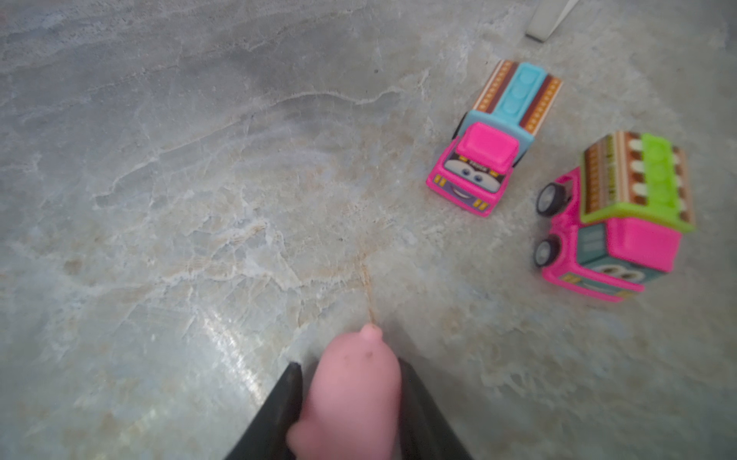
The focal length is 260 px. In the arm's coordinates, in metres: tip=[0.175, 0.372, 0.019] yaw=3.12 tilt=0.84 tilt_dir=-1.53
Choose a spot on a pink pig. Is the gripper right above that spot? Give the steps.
Pink pig: pixel (352, 393)
Going straight down, the gripper lands at: (346, 376)
Offset right in the image ≈ 0.003 m
Offset up in the image ≈ -0.003 m
Image right, in the arm's axes = (cos(yaw), sin(yaw)) = (cos(3.12), sin(3.12)) = (-1.000, 0.022)
Image up, in the arm's axes = (-sin(yaw), cos(yaw)) = (-0.022, -1.000)
Move = offset right · image right + offset up · image up = 0.003 · (-1.000, 0.022) + (-0.003) · (-0.022, -1.000) = (-0.003, 0.003) m
New position = tip + move = (0.175, 0.372) + (-0.003, 0.003) = (0.172, 0.375) m
Length of the move = √((-0.003)² + 0.003²) = 0.004 m
Lined up (within 0.02 m)? 0.004 < 0.02, so yes
